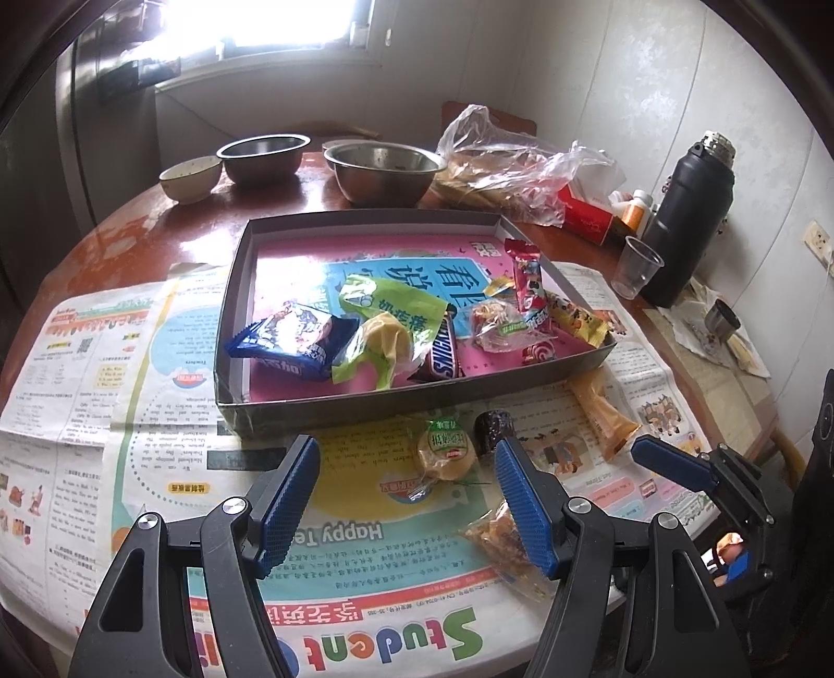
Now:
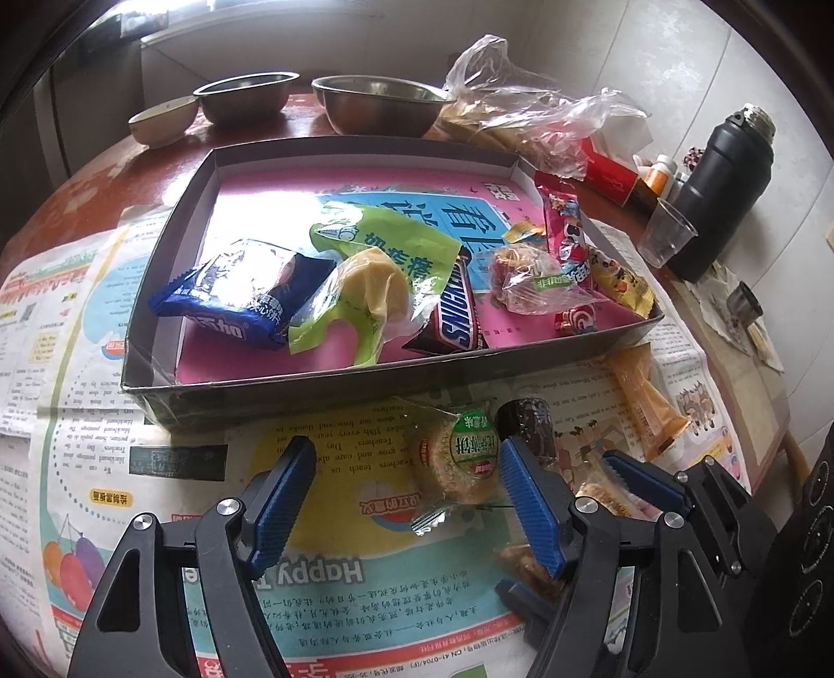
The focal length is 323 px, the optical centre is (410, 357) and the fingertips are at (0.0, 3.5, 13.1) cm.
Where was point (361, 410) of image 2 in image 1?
[380, 423]
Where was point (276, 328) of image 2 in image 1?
[323, 367]
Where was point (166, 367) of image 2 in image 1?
[237, 394]
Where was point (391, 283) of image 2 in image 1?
[398, 337]
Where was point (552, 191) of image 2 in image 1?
[518, 254]
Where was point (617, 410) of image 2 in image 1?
[577, 421]
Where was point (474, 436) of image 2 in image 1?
[446, 434]
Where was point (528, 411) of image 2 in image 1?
[494, 419]
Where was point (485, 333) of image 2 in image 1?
[465, 367]
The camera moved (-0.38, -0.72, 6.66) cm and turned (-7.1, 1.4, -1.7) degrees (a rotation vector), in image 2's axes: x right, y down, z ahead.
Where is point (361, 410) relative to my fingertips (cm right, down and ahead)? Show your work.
Same point in image 1: (380, 423)
Lens distortion: small
Without the rotation = (380, 423) rotated by (7.1, -1.4, 1.7) degrees = (371, 381)
Disparity in y = 381 − 410 = -29 px
Pixels from centre = 381 − 357 = 24 px
Depth = (focal length × move down − pixels from centre × move ahead) / disparity = (323 × (-0.72) − 24 × 6.66) / (-29) = (-232.56 − 159.84) / (-29) = -392.4 / (-29) = 13.5 cm
Right of the camera = (x − centre x) × depth / focal length = (361 − 410) × 13.5 / 323 = -2.0 cm
Down from the camera = (y − centre y) × depth / focal length = (410 − 357) × 13.5 / 323 = 2.2 cm
Offset = (right, down, depth) − fingertips = (-2.0, 2.2, 13.5) − (0.0, 3.5, 13.1) = (-2.0, -1.3, 0.4) cm
Is that point where the fingertips would close? maybe
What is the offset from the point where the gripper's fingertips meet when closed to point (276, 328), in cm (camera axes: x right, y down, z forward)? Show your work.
Same point in image 1: (323, 367)
Lens distortion: too large to triangulate
Depth ≈ 11.7 cm
Right of the camera ≈ -5.2 cm
Down from the camera ≈ -1.1 cm
Offset = (right, down, depth) − fingertips = (-5.2, -1.1, 11.7) − (0.0, 3.5, 13.1) = (-5.2, -4.6, -1.4) cm
Is that point where the fingertips would close? no
